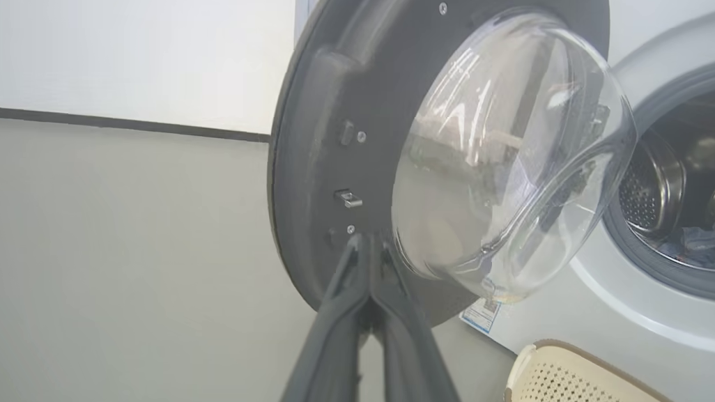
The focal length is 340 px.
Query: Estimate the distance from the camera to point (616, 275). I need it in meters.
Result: 0.514 meters.
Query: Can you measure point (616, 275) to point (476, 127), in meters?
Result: 0.459 meters.
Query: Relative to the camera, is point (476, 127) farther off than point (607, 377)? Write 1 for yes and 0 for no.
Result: 0
